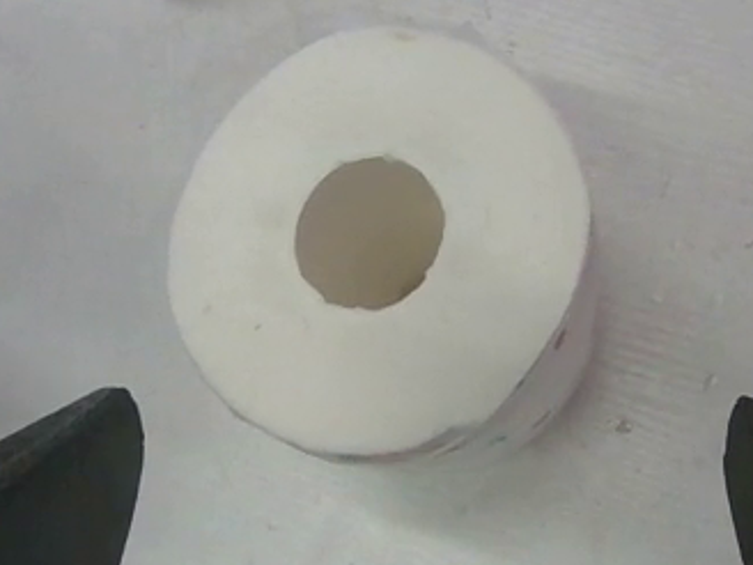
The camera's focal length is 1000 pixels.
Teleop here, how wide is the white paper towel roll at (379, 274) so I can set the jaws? 0.11 m
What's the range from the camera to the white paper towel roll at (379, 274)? 0.27 m
